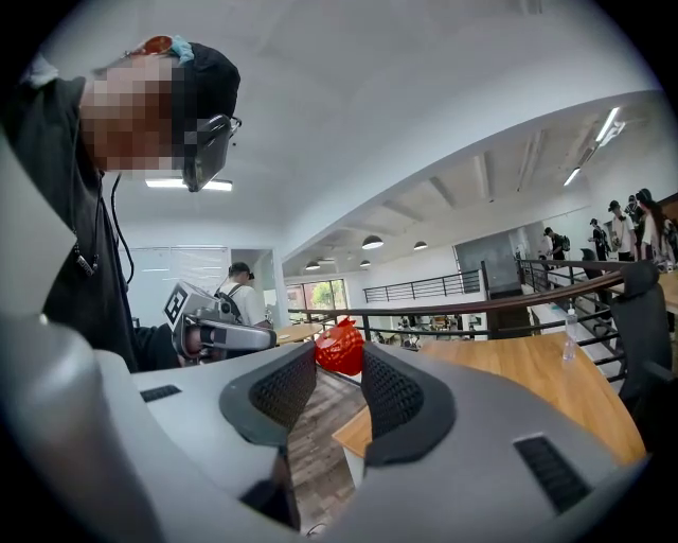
**Question:** Point to a dark metal railing. (Use 'skip' if it's out of view.)
**Answer:** (445, 311)

**Question:** Could you tell me how far apart point (408, 220) and point (328, 396) really are? Tell me briefly.
**Answer:** approx 5.28 m

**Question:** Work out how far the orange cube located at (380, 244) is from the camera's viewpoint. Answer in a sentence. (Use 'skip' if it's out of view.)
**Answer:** skip

**Question:** Give me the depth of point (384, 258). Tell me briefly.
**Answer:** Approximately 6.92 m.

